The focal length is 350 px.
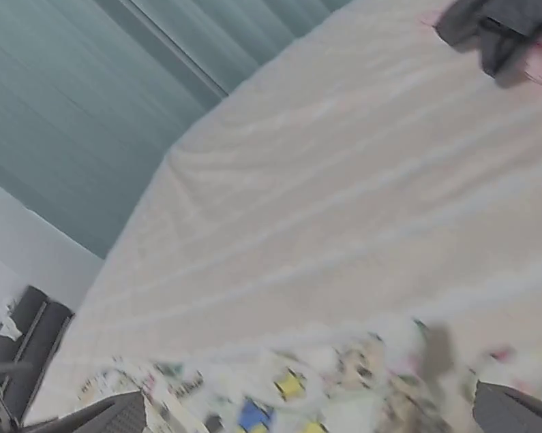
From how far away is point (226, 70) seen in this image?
147.8cm

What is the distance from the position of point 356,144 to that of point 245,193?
230 mm

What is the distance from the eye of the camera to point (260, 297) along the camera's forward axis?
0.360 metres

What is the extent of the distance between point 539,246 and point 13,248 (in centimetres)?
261.3

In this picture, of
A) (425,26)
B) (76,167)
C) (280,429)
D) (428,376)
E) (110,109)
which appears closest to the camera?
(428,376)

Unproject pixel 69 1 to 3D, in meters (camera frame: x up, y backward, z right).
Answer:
(0.934, -1.292, -0.893)

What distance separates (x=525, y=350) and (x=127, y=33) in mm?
1697

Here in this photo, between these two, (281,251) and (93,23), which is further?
(93,23)

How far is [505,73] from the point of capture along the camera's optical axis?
0.966 ft

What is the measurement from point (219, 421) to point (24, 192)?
2.412 metres

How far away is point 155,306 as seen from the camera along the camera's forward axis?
56.4 cm

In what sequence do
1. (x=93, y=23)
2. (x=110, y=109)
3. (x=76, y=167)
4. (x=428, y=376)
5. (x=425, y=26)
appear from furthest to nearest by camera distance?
(x=76, y=167), (x=110, y=109), (x=93, y=23), (x=425, y=26), (x=428, y=376)

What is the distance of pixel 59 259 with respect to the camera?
2228 millimetres

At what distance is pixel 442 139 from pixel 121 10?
4.997 ft

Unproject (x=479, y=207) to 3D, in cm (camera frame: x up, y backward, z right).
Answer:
(0.7, -23.1, 15.1)

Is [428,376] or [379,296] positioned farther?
[379,296]

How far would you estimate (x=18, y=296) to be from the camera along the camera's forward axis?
79.09 inches

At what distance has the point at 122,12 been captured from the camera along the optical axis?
1.327 metres

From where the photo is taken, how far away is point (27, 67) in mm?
1500

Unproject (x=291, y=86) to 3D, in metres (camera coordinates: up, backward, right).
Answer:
(0.301, -0.792, 0.045)

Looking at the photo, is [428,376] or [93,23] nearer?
[428,376]

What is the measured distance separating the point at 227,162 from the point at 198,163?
224mm

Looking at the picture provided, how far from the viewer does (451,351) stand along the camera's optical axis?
183 millimetres
